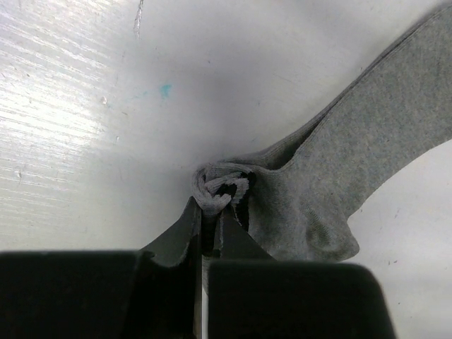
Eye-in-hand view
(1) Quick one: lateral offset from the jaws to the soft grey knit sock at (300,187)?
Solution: Right by 0.052 metres.
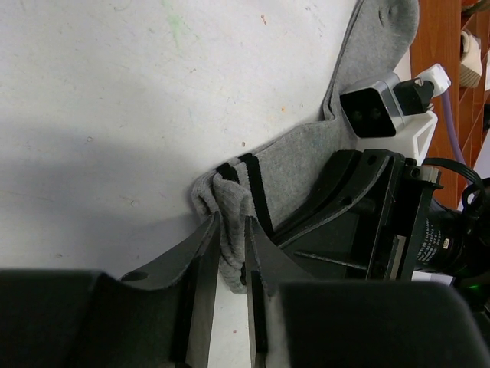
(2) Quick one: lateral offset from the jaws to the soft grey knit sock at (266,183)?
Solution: Right by 0.020 metres.
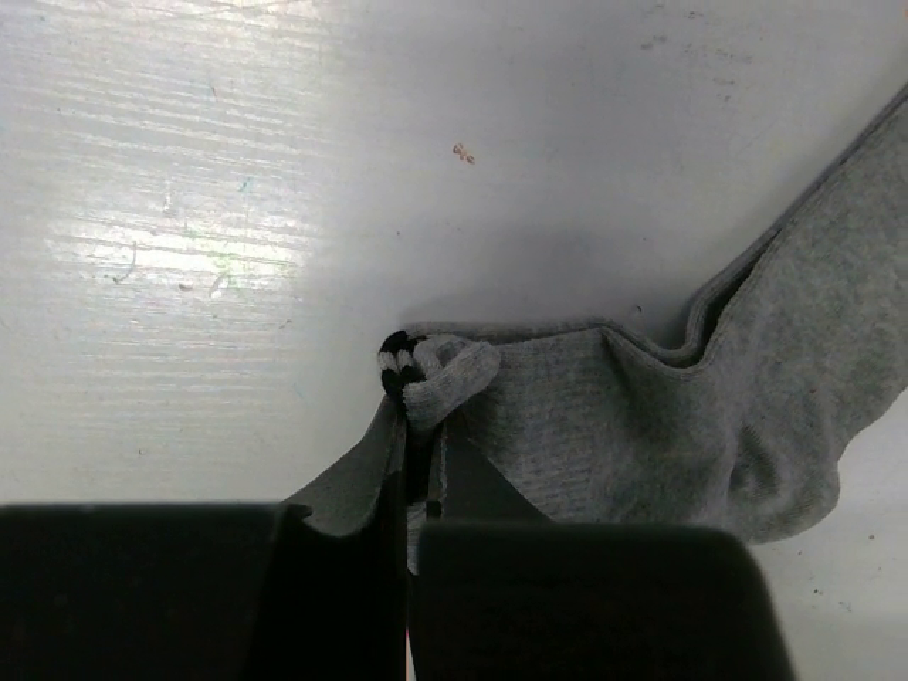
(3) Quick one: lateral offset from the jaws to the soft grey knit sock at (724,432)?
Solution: Right by 0.087 metres.
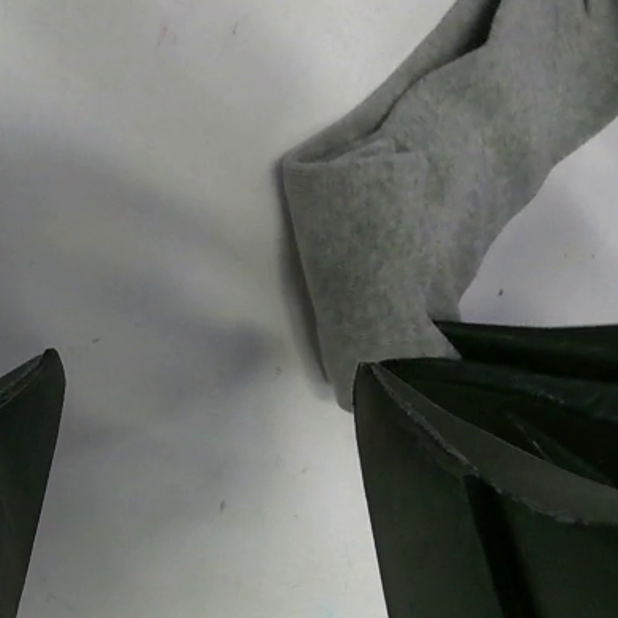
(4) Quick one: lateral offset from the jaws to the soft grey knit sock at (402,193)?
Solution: Right by 0.052 metres.
